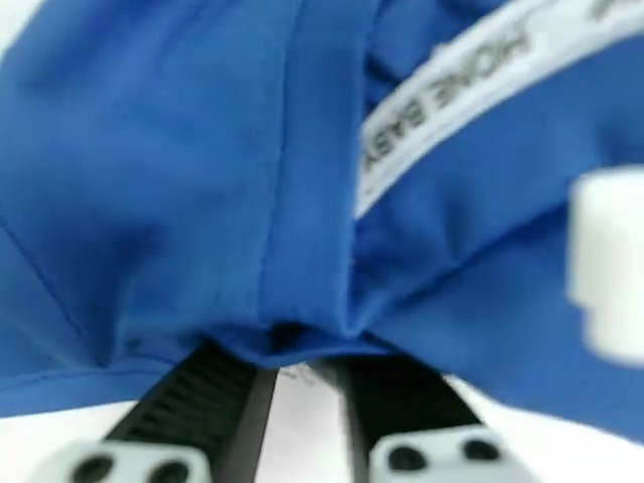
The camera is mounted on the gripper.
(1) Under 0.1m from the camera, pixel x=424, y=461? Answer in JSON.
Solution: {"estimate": true}
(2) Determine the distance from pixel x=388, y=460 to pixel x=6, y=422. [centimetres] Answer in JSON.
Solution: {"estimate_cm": 14.2}
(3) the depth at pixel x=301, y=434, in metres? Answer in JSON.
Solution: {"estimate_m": 0.153}
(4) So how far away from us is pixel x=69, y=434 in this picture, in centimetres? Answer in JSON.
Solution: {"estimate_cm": 15.3}
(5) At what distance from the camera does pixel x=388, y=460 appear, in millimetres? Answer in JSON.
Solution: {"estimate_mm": 73}
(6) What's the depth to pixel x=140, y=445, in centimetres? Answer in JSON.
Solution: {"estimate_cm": 7.6}
